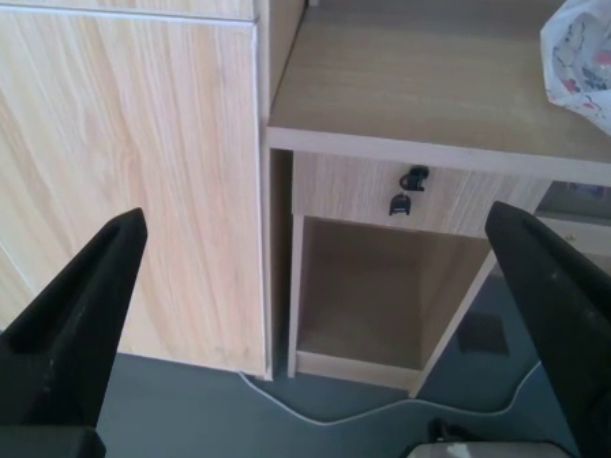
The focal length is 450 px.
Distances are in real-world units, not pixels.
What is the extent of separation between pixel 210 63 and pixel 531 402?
1.006 metres

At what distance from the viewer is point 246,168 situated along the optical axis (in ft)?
1.745

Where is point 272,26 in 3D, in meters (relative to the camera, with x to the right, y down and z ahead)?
(-0.034, -0.200, 0.446)

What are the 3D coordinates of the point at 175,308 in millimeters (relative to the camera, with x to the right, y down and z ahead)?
(-229, 140, 766)

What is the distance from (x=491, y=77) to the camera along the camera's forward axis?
1.922 feet

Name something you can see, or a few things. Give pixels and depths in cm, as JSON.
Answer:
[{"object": "cabinet door", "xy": [41, 149], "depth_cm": 52.9}]

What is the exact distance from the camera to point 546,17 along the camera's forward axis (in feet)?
2.306

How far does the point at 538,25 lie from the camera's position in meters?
0.685

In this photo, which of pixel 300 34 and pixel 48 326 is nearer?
pixel 48 326

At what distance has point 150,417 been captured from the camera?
3.072 feet

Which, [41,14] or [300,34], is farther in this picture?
[300,34]

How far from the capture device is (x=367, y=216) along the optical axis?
0.585 meters

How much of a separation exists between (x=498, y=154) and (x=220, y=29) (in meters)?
0.310

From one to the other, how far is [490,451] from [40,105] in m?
0.892

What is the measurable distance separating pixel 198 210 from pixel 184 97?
0.550 feet

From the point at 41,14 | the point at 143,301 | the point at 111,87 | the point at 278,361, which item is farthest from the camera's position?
the point at 278,361

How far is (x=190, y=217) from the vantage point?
59.9 cm

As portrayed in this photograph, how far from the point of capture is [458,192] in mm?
547
